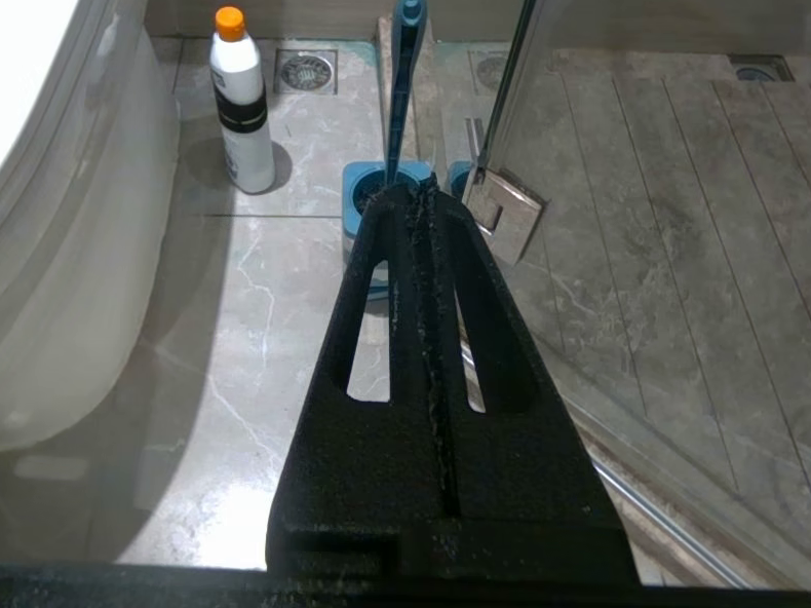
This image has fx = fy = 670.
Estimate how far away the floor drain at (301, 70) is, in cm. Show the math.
Actual size ~ 9.2 cm
Edges: (277, 70), (334, 72)
Apparent size = sqrt((334 - 277)**2 + (72 - 70)**2) = 57 px
Distance from the camera = focal length * actual size / apparent size = 670 * 9.2 / 57 = 108.1 cm
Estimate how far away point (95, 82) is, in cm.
52.0
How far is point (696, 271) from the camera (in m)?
0.47
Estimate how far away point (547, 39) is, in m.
0.42
